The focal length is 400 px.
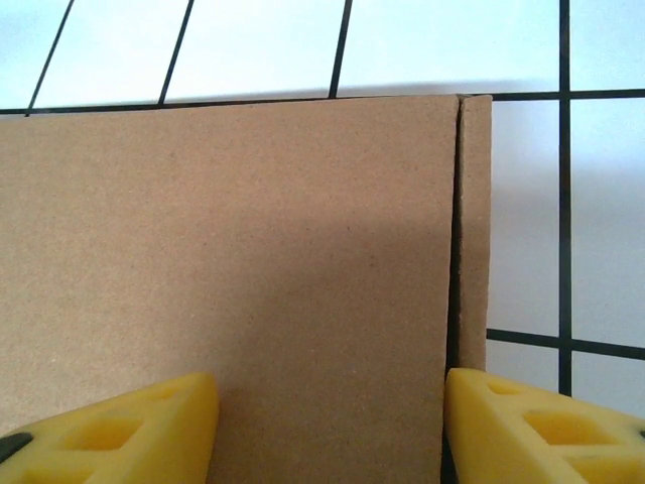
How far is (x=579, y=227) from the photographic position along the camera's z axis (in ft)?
0.48

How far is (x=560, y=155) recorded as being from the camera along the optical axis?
0.509 feet

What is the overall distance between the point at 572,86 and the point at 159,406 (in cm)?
18.6

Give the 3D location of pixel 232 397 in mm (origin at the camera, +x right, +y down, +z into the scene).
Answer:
(-22, 36, 96)

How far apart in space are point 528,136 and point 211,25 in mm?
182

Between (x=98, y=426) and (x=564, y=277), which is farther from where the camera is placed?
(x=564, y=277)

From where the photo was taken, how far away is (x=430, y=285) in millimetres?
94

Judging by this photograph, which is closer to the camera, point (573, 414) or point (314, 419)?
point (573, 414)

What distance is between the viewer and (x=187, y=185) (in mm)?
123

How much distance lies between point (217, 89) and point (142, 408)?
181mm

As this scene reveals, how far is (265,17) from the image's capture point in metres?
0.22

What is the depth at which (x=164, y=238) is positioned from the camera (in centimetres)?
11.8

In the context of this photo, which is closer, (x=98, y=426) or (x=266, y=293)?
(x=98, y=426)

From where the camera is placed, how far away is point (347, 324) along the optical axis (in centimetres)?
9.5

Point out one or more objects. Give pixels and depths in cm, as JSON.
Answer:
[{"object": "narrow edge strip", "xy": [474, 222], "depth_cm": 10.4}, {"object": "flat panel", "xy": [232, 242], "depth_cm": 11.1}]

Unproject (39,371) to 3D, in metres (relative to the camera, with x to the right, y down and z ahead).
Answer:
(-0.081, 0.036, 0.113)

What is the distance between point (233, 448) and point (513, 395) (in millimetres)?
62

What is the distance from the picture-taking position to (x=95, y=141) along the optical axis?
0.469 ft
